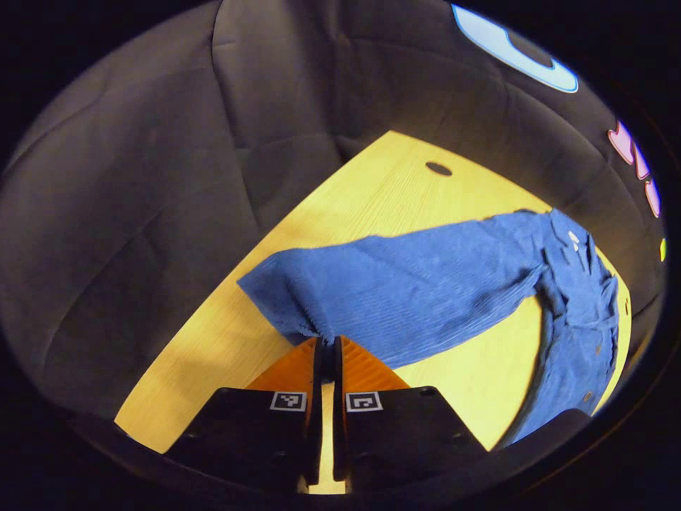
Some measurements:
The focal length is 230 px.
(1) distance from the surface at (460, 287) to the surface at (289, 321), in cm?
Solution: 16.4 cm
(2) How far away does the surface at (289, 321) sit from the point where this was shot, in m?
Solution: 0.157 m
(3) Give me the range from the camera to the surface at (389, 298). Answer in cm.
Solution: 18.7 cm
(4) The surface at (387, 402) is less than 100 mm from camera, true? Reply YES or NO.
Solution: YES
